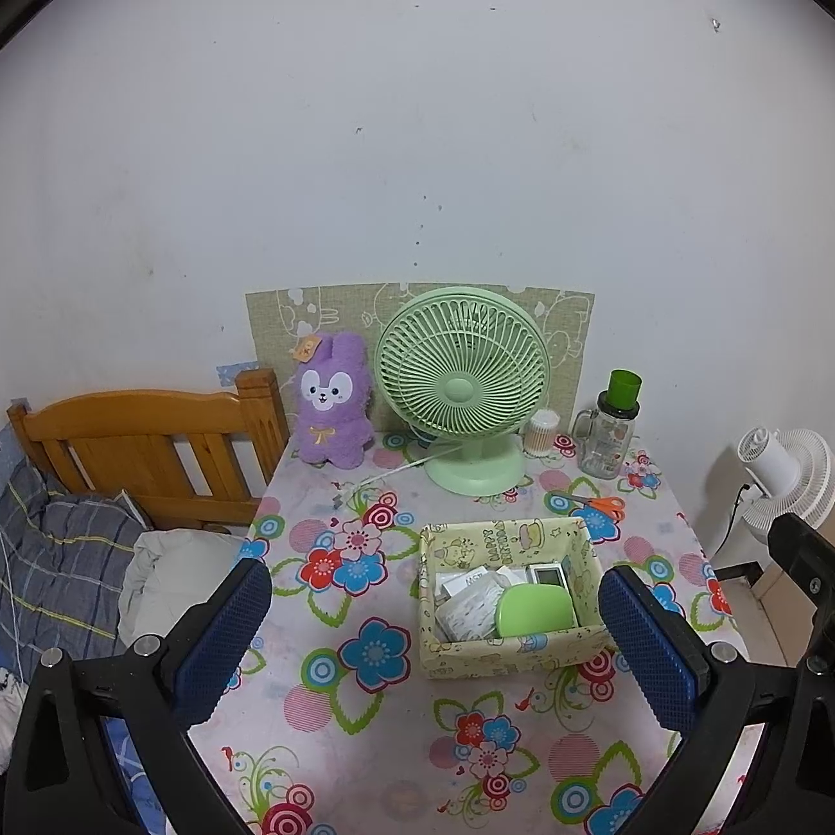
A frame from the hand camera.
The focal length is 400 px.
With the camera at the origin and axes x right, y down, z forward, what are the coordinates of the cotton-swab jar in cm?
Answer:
[18.6, -3.2, 66.4]
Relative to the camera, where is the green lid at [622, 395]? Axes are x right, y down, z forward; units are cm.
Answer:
[29.3, -8.2, 55.7]
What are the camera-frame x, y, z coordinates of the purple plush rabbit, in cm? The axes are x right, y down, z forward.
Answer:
[-16.1, -3.5, 62.7]
